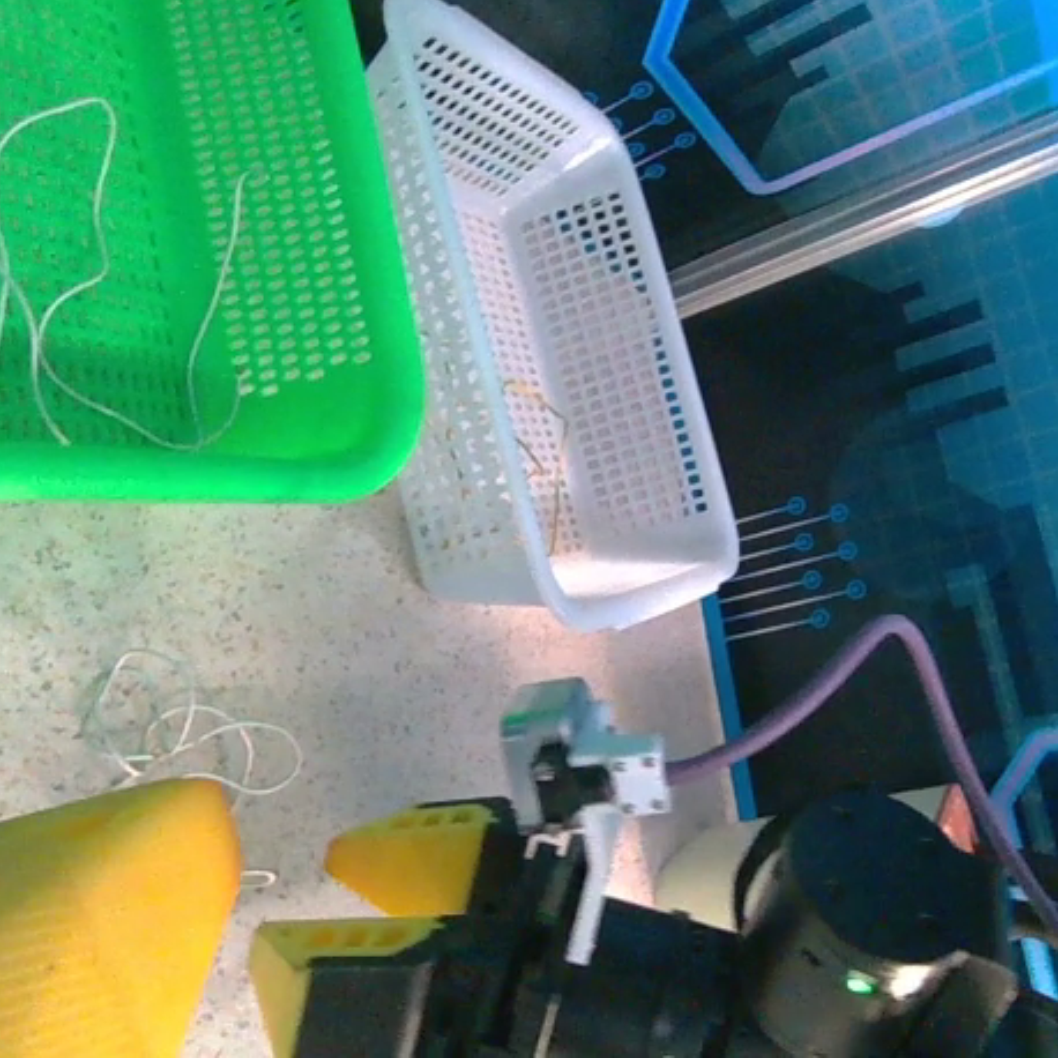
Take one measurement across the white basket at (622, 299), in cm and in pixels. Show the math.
Actual span ≈ 34.5 cm
Edges: (440, 1), (596, 628)
Span in the image = √((596 − 440)² + (628 − 1)²) = 646 px
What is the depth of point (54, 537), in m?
0.331
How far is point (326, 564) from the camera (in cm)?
44.4
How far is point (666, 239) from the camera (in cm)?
88.4
